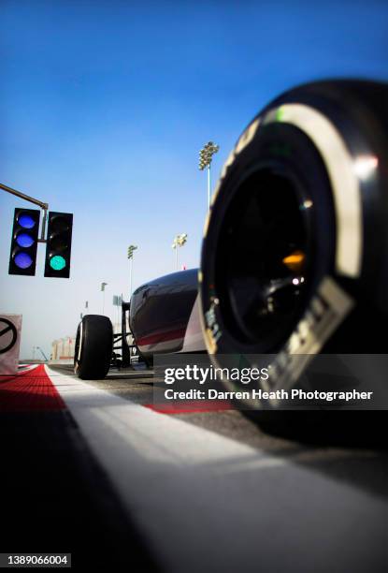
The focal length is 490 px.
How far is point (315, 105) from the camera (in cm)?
236.1
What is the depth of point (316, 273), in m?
2.252
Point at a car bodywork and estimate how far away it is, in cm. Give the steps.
Location: (166, 315)
Edges: (156, 353), (179, 271)
Span in the image = √((179 − 156)² + (353 − 271)²) = 85 px
Physical span ≈ 74.8 cm
Depth = focal length × physical span / span in the image = 490 × 74.8 / 85 = 431.2 cm
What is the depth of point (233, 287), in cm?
272.7
